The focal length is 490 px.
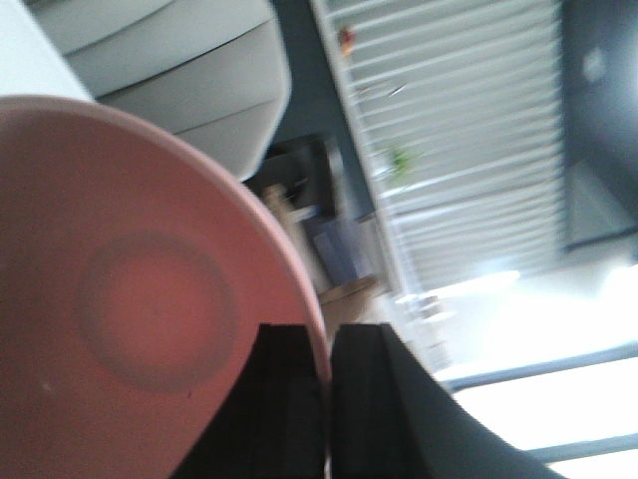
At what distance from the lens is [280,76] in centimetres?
108.9

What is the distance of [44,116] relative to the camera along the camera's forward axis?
0.127 m

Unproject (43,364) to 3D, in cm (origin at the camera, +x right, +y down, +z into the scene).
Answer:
(-9.3, 4.7, 16.9)

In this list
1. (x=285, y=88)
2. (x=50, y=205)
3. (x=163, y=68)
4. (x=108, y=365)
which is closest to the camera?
(x=50, y=205)

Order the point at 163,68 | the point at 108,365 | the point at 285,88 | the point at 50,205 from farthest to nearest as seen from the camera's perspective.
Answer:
the point at 285,88
the point at 163,68
the point at 108,365
the point at 50,205

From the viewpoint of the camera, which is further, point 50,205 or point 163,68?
point 163,68

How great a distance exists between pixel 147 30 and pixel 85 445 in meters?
0.933

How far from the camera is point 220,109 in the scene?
1.076m

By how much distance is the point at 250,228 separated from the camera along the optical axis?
0.143m

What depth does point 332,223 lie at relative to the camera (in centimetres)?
187.6

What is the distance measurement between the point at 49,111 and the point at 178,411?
103mm

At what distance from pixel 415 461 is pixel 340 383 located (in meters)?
0.025

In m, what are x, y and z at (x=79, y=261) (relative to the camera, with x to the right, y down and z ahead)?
(-0.081, 0.012, 0.169)

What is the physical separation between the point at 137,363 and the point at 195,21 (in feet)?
3.050

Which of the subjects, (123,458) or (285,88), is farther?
(285,88)

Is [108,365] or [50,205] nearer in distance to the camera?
[50,205]

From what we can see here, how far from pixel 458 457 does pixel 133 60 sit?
41.68 inches

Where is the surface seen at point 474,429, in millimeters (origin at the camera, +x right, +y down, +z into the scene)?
(24, 31, 75)

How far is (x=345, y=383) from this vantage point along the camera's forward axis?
9.3cm

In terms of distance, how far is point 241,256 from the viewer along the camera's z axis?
0.504ft

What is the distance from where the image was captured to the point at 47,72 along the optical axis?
0.502m

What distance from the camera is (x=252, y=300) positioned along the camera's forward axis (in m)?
0.158

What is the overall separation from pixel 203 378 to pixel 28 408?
2.26 inches
